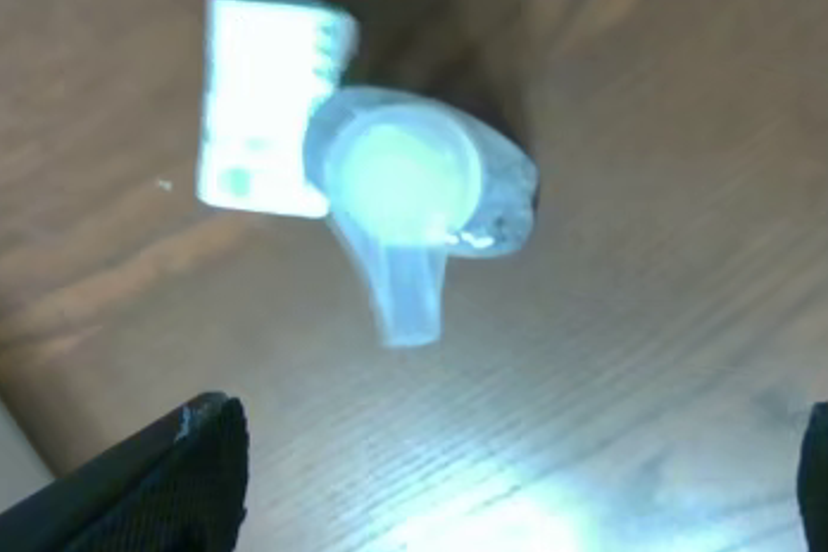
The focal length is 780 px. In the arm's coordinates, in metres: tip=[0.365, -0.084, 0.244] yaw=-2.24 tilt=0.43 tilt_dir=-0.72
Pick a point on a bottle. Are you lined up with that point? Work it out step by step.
Bottle: at (422, 179)
Spot straight below the gripper: (504, 259)
Error right in the image ≈ -0.024 m
Error up in the image ≈ 0.035 m
Image right, in the arm's axes = (cos(yaw), sin(yaw)) = (cos(-2.24), sin(-2.24)) = (-0.620, -0.784)
Image up, in the arm's axes = (-sin(yaw), cos(yaw)) = (0.784, -0.620)
Move = error right · image right + error up · image up = -0.024 · (-0.620, -0.784) + 0.035 · (0.784, -0.620) = (0.042, -0.003) m
Goal = tip + move = (0.365, -0.084) + (0.042, -0.003) = (0.407, -0.087) m
Length of the move = √(0.042² + (-0.003)²) = 0.042 m
Lined up (within 0.02 m)? 0.042 ≥ 0.02, so no
